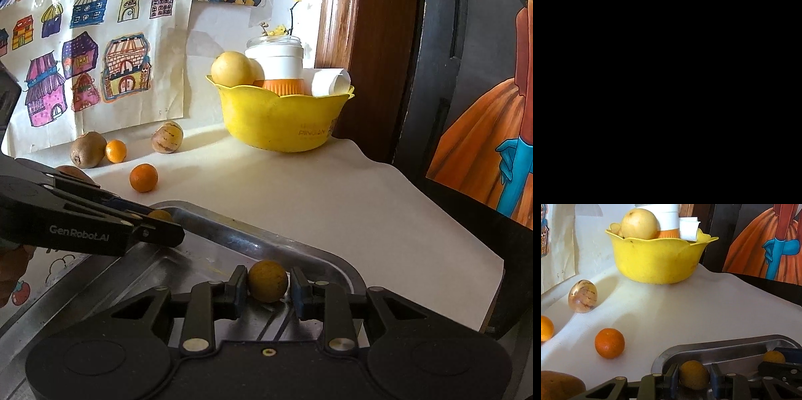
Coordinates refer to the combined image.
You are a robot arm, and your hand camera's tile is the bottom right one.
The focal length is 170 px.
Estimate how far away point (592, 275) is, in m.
0.289
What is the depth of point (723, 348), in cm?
19.4
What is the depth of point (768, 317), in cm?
29.7
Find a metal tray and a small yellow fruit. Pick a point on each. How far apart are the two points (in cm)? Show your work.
Metal tray: pixel (729, 349), depth ≈ 19.6 cm
Small yellow fruit: pixel (694, 375), depth ≈ 14.6 cm
Offset in the image plane ≈ 4.5 cm
Depth offset = 19.6 - 14.6 = 5.0 cm
Straight-line distance = √(offset in the image plane² + depth offset²) = √(4.5² + 5.0²) = 6.7 cm
